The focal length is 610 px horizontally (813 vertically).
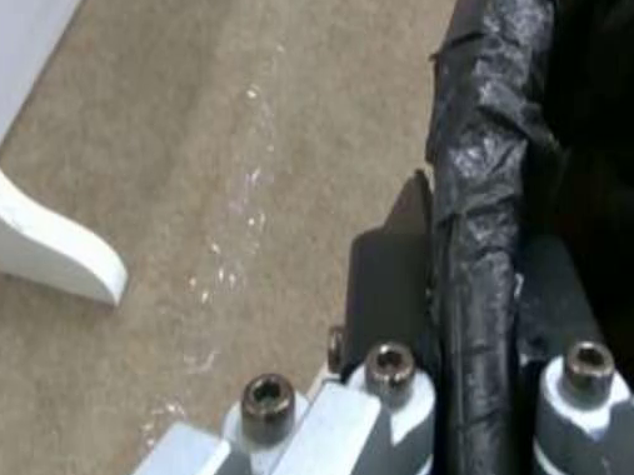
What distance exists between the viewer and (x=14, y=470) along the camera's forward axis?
475mm

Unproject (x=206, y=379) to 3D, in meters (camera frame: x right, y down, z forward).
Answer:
(-0.089, 0.089, 0.528)

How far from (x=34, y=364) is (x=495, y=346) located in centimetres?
49.2

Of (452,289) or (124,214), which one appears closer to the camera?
(452,289)

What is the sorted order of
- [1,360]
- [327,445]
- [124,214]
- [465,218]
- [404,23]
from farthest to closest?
[404,23], [124,214], [1,360], [465,218], [327,445]

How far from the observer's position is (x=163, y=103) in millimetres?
649

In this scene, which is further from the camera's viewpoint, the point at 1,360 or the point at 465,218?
the point at 1,360

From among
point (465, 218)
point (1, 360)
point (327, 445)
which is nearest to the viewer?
point (327, 445)

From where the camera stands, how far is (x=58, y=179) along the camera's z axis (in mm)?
588

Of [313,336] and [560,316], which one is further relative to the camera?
[313,336]

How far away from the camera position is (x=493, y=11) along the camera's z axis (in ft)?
0.333

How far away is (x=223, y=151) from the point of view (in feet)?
2.081

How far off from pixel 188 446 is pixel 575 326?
0.059 meters

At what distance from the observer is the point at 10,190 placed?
1.637ft

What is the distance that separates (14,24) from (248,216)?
0.765 feet

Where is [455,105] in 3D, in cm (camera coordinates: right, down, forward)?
(2.4, -1.7, 10.1)

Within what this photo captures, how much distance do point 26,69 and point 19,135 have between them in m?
0.047

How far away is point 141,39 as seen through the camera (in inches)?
26.83

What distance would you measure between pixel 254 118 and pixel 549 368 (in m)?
0.592

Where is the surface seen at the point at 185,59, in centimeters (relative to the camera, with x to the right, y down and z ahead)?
(-13.8, -14.5, 67.9)

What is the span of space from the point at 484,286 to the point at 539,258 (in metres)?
0.023

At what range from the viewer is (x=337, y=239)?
1.997 feet

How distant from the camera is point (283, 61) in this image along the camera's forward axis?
70.4 centimetres
